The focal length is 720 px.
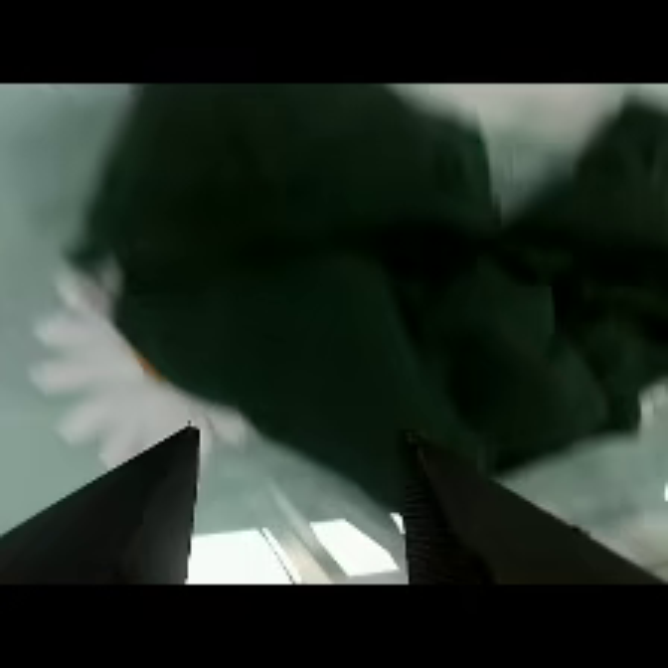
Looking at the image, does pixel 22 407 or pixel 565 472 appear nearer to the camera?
pixel 22 407

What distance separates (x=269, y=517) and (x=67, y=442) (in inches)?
4.20

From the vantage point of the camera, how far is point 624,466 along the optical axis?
0.488 metres

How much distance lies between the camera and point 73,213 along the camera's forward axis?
0.923 feet

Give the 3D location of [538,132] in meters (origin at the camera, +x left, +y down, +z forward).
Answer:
(-0.127, -0.119, 0.400)

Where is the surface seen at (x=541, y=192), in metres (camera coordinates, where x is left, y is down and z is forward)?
(-0.129, -0.086, 0.401)

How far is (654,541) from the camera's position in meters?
0.514

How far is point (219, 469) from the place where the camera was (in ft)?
1.087

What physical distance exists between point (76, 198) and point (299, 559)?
0.666ft

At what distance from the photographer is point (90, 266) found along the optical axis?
11.28 inches

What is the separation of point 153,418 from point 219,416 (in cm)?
3.1

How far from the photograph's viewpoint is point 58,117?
27.5 cm

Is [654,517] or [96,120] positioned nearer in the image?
[96,120]

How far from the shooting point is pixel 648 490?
0.504 metres

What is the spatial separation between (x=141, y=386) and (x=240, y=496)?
74 millimetres

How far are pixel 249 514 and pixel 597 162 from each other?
0.922 ft

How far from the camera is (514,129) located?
15.39 inches

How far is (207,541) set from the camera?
13.08 inches

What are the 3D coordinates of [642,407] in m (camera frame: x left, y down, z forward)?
(-0.226, 0.042, 0.490)

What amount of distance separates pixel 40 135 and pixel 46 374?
9.3 cm

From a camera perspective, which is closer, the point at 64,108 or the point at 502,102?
the point at 64,108
